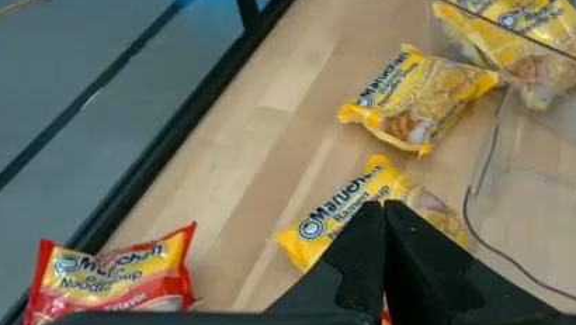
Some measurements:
1. Quick one: tapping the yellow Maruchan noodle packet seen at [406, 107] to move it farther from the red Maruchan packet seen at [131, 279]. right or left side, as seen in the image?
Left
2. A pointer held at the yellow Maruchan noodle packet seen at [406, 107] should indicate the red Maruchan packet seen at [131, 279]. Which way in the image does it aim horizontally, right or left?
Left
